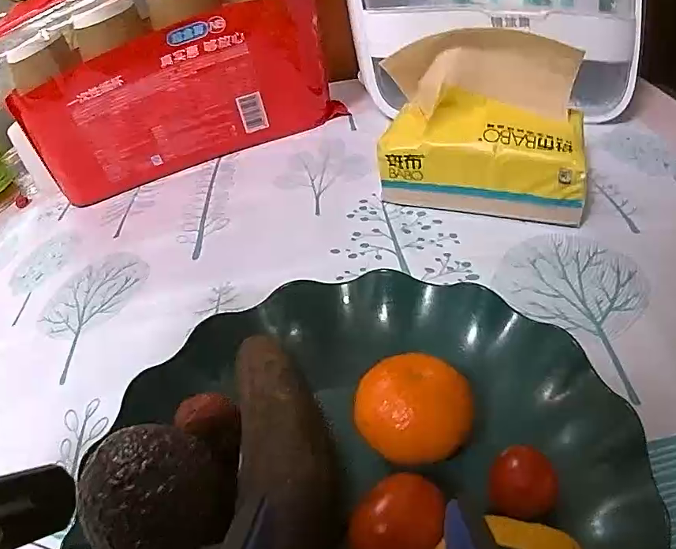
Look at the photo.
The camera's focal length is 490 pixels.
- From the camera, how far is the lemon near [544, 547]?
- approx. 109 millimeters
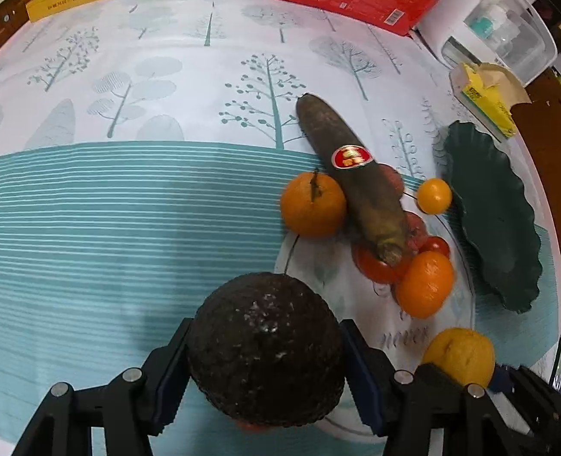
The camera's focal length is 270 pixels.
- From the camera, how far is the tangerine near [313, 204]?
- approx. 143 millimeters
